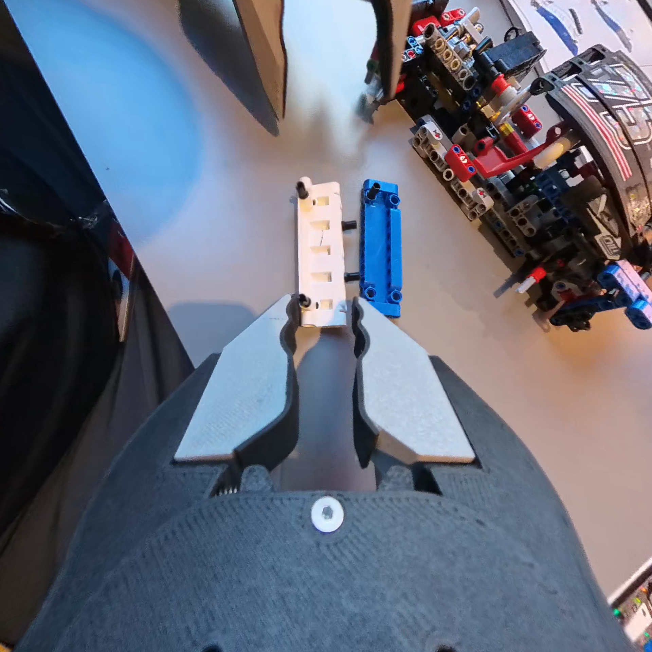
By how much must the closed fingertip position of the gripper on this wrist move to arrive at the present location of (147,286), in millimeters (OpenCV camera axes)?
(-101, -9, 2)

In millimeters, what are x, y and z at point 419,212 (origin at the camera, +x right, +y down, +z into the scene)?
(64, -78, 189)

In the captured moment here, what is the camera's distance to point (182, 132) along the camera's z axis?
0.530 ft

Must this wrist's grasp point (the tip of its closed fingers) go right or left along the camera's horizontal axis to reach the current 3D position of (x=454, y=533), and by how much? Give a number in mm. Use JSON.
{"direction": "right", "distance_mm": 23}

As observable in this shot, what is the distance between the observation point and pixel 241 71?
7.02 inches

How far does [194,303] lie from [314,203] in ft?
0.30

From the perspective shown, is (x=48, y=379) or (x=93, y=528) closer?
(x=93, y=528)

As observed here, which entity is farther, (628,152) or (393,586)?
(628,152)

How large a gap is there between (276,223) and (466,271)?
13.1 cm

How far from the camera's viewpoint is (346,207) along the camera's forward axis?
17.7 cm

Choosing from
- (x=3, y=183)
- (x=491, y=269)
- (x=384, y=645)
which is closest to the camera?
(x=384, y=645)

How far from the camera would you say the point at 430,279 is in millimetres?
181

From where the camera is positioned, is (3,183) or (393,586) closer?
(393,586)

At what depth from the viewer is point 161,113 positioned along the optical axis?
16.1 centimetres

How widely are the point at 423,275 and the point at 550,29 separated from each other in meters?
0.29

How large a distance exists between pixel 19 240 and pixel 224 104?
0.14 metres

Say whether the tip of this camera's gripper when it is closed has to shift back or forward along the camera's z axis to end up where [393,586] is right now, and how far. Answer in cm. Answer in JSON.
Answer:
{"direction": "back", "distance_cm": 11.1}

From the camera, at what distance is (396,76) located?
0.524 ft

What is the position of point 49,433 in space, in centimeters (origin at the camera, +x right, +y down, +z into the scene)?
(-15.5, 6.0, 15.3)

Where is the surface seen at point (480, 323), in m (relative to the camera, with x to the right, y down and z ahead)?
(0.103, -0.001, 0.182)

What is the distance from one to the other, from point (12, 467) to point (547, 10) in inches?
21.26

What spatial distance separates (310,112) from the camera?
0.606 ft

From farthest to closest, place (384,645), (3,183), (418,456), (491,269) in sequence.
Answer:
(491,269), (3,183), (418,456), (384,645)

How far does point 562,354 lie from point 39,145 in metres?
0.34

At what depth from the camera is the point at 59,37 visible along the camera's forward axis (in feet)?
0.51

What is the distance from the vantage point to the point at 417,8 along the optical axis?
7.01 inches

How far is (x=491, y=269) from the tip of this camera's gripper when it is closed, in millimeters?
127
